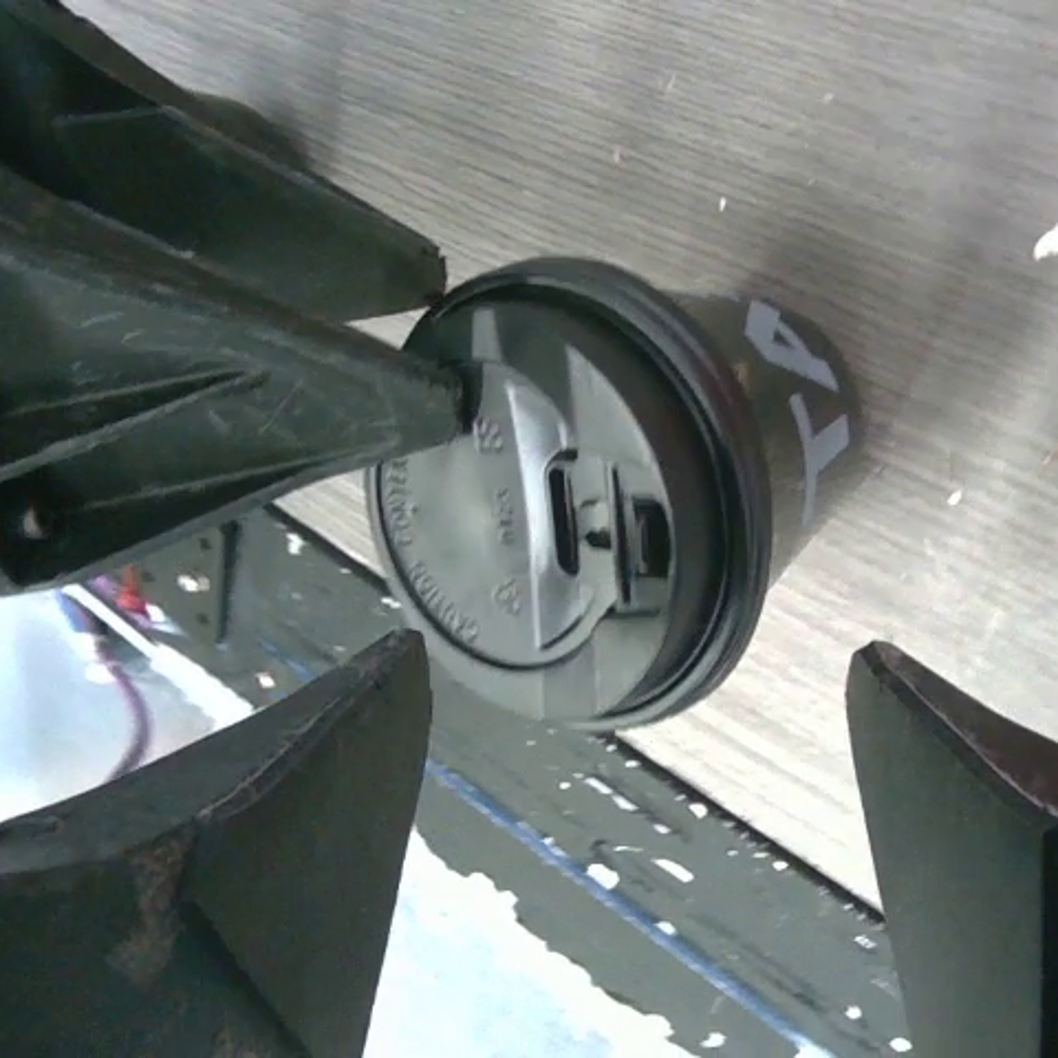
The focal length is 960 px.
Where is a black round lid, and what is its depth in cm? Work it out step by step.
Location: (547, 530)
Endpoints: (507, 288), (579, 721)
Size in the image = sqrt((579 - 507)^2 + (721 - 288)^2) = 439 px
Physical size: about 7.7 cm
Distance from the camera = focal length * physical size / size in the image = 960 * 7.7 / 439 = 16.8 cm
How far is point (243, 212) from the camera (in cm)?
18.3
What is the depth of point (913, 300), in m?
0.226
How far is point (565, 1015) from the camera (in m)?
0.379
